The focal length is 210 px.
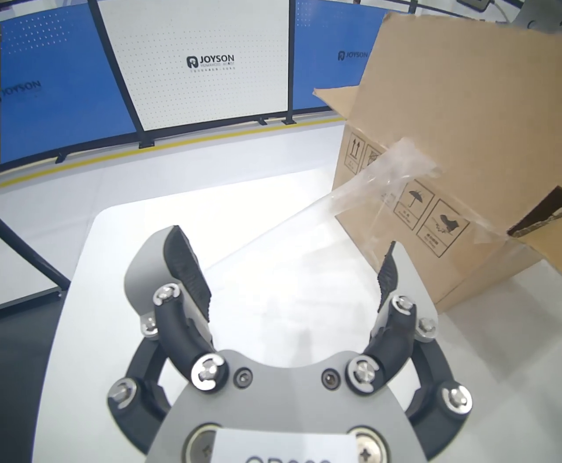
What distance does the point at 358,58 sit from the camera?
2246 mm

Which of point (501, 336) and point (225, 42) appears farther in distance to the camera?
point (225, 42)

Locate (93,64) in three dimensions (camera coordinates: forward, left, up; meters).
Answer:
(1.403, 1.432, 1.245)

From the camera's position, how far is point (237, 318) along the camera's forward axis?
0.257 meters

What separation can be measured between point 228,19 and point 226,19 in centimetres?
2.0

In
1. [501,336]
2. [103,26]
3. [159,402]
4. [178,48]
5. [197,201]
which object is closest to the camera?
[159,402]

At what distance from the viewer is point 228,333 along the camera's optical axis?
0.245 metres

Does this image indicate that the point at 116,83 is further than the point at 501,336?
Yes

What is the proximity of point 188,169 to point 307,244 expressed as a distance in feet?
5.386

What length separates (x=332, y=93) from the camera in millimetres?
349

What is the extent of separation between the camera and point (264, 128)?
7.428 feet

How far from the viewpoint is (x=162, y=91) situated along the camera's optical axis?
1.732m

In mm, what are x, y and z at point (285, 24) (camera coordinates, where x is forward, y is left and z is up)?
(1780, 13, 1876)

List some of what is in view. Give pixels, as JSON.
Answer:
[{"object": "open cardboard box", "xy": [440, 130]}]

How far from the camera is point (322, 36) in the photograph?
6.432ft

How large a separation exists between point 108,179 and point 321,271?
6.324 ft

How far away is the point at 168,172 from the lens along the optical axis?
162.1 centimetres

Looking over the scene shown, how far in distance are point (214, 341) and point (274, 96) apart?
2478mm
